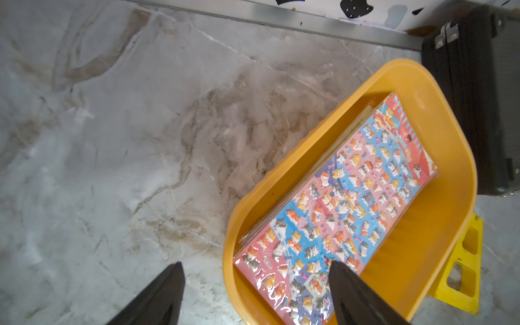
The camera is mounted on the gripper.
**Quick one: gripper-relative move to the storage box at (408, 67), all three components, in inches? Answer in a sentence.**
You'd move 5.2 inches right, 3.6 inches up and 4.6 inches forward.

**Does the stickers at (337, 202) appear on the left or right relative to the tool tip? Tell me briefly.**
Confirmed: right.

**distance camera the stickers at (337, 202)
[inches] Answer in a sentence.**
The depth is 6.6 inches.

